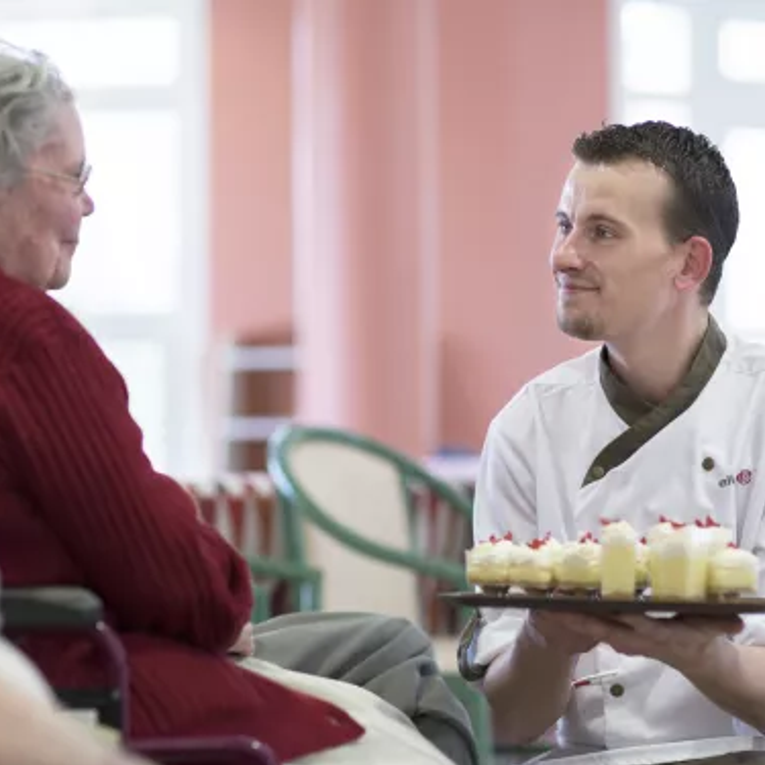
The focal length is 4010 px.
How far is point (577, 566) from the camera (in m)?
3.663
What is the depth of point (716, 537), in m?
3.648
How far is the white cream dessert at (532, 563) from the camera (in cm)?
367.1
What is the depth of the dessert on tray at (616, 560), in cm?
364.8
